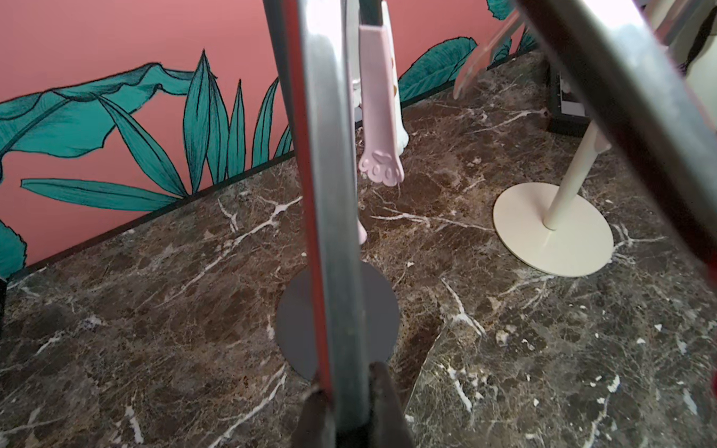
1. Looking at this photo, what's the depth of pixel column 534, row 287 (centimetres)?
Roughly 43.4 centimetres
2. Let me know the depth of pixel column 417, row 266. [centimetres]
Roughly 45.7 centimetres
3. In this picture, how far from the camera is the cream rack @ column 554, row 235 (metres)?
Roughly 0.470 metres
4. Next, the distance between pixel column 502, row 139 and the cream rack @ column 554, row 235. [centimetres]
Roughly 18.2 centimetres
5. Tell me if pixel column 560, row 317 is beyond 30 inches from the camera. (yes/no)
No
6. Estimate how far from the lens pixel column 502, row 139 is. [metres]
Roughly 0.583 metres
